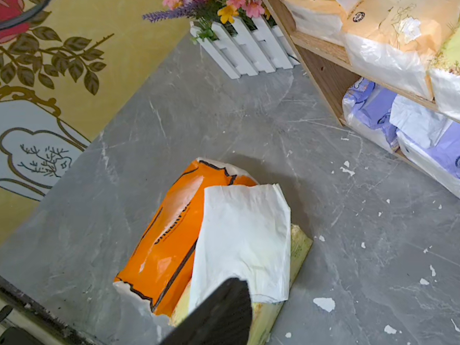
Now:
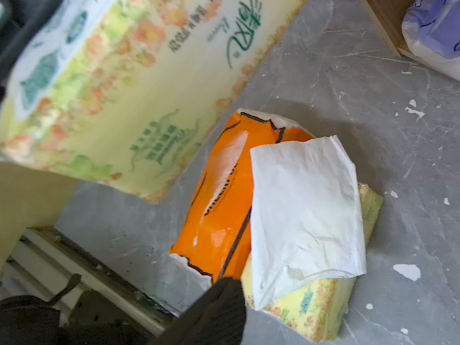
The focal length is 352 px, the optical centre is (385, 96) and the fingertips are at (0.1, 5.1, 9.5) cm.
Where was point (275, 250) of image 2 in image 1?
[213, 274]
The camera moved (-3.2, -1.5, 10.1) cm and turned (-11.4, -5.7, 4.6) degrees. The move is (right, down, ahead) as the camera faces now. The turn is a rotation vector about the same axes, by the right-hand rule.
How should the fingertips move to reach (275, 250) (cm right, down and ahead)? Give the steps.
In image 1: (213, 274)
Lens distortion: small
Without the rotation = (213, 274) rotated by (11.4, 5.7, -4.6) degrees = (276, 198)
Disparity in y = 198 - 250 = -52 px
Pixels from centre = 198 - 96 = 102 px
Depth = (focal length * move down - pixels from centre * move ahead) / disparity = (352 * (-1.5) - 102 * 10.1) / (-52) = (-528 - 1030.2) / (-52) = -1558.2 / (-52) = 30.0 cm
Right of the camera ~ -9.5 cm
Down from the camera ~ 12.3 cm
Offset = (right, down, depth) - fingertips = (-9.5, 12.3, 30.0) - (0.1, 5.1, 9.5) = (-9.6, 7.2, 20.5) cm
Is that point where the fingertips would close? no
